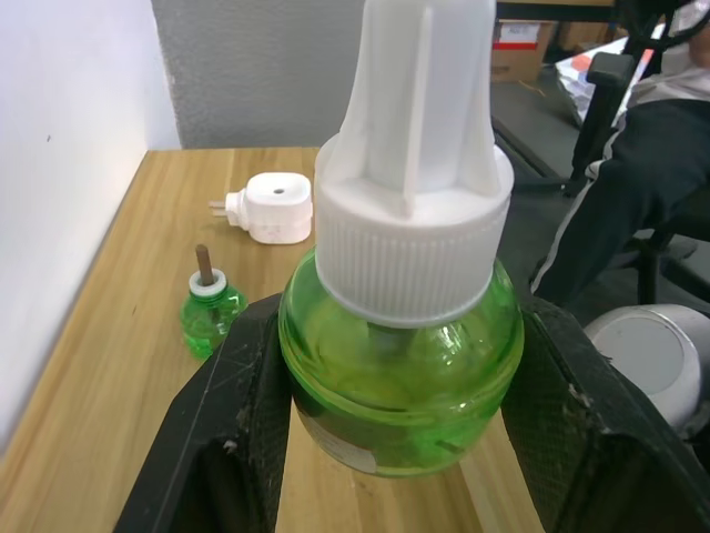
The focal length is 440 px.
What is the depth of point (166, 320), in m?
0.290
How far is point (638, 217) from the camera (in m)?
0.915
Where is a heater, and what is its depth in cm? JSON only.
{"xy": [274, 205], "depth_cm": 33.5}
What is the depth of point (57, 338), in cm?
28.3
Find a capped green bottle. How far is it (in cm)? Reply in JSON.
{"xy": [399, 333], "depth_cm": 6.2}
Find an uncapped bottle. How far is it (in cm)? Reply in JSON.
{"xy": [210, 315], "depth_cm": 25.0}
